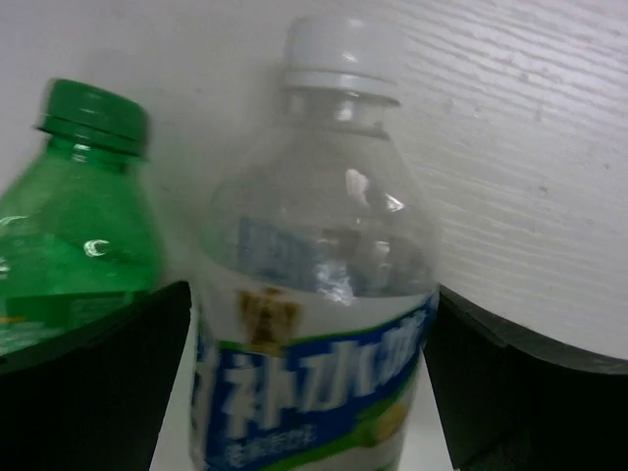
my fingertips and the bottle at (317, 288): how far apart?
Approximately 55mm.
